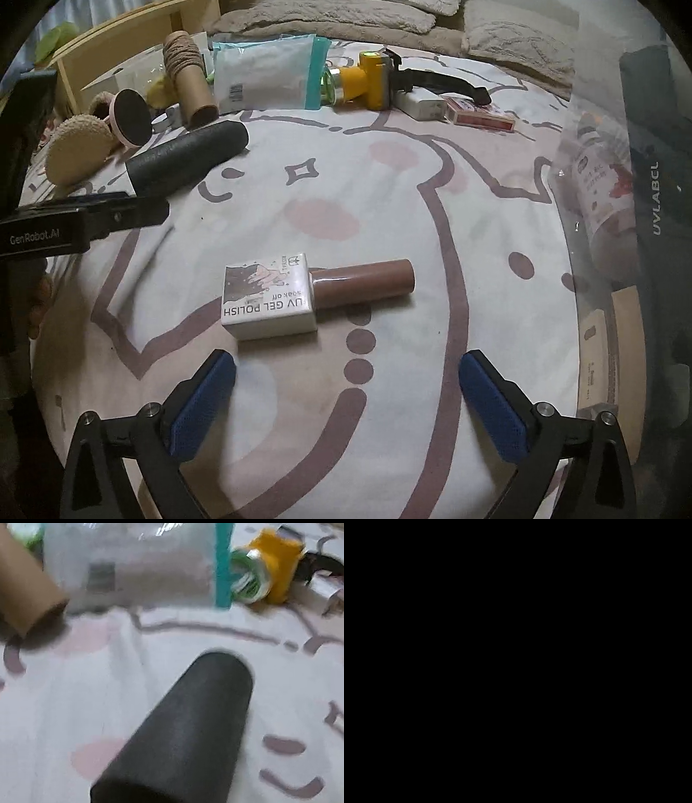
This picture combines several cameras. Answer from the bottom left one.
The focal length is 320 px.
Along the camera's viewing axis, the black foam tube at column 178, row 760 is 98 mm out.
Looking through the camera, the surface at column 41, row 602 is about 194 mm away.
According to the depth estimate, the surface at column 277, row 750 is 151 mm from the camera.
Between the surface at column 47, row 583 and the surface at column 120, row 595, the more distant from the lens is the surface at column 120, row 595.
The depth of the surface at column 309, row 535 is 534 mm.
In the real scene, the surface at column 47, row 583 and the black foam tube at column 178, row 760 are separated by 163 mm, point to point.
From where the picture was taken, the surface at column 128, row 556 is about 230 mm away.
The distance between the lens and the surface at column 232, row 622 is 250 mm.
